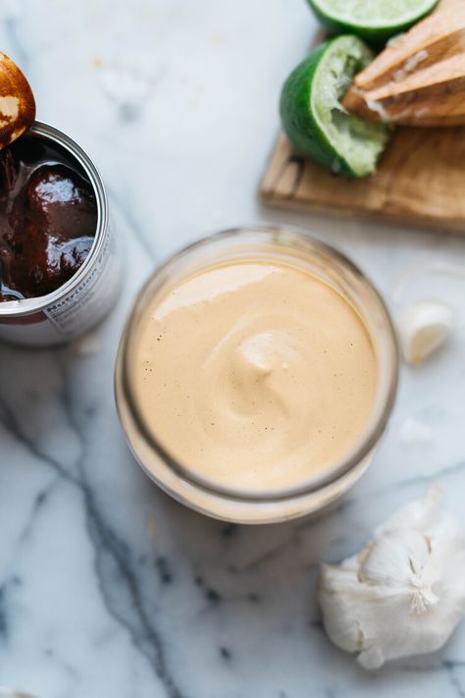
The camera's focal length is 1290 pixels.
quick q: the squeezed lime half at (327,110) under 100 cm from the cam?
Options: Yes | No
Yes
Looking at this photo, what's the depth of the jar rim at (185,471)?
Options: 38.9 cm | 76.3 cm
38.9 cm
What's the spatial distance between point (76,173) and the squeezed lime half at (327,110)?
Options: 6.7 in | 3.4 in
3.4 in
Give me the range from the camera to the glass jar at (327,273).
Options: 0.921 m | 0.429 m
0.429 m
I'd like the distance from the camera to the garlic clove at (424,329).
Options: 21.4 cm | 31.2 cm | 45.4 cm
45.4 cm
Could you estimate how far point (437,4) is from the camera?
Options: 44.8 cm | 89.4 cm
44.8 cm
